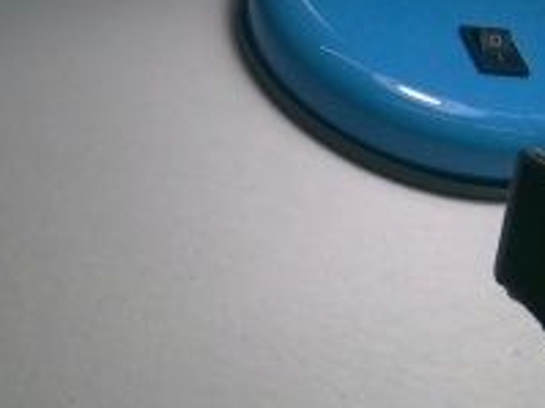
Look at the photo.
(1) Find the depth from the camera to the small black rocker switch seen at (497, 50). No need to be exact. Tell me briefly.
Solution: 0.19 m from the camera.
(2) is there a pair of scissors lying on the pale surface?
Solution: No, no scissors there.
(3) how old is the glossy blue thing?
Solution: Can't tell its age from the photo.
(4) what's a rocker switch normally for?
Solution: It's used to turn an electrical device on or off.
